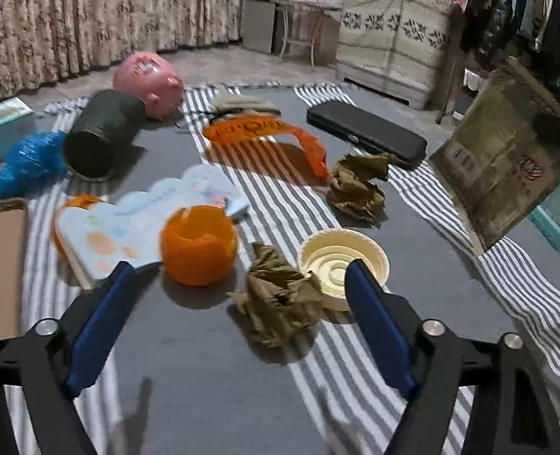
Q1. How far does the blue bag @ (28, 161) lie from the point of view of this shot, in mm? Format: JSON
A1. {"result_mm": 199}

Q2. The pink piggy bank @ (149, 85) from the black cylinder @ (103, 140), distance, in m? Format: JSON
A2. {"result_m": 0.125}

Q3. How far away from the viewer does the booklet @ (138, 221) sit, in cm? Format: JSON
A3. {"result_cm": 19.1}

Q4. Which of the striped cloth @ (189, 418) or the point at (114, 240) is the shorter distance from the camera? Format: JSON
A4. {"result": "striped cloth @ (189, 418)"}

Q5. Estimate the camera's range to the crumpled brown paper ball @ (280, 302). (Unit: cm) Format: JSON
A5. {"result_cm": 14.9}

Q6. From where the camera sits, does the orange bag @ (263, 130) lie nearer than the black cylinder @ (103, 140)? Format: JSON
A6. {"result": false}

